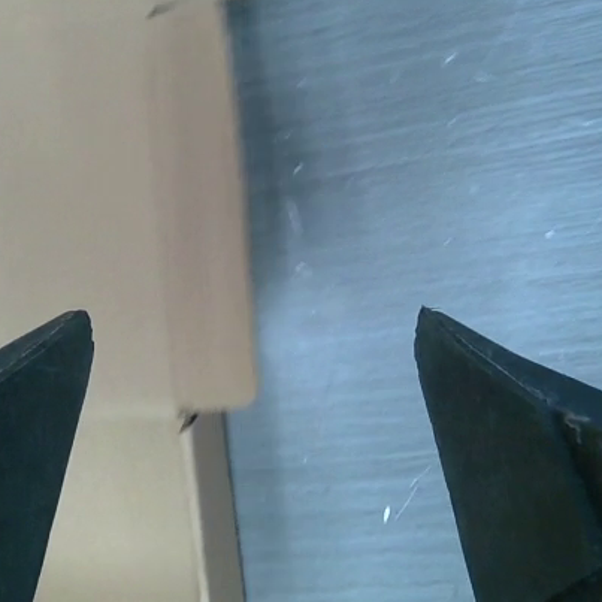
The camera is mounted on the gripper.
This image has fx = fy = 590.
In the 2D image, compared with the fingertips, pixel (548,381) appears lower.
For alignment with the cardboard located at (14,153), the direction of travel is left.
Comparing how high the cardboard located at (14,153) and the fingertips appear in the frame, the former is higher.
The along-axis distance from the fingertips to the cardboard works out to 15.8 cm.
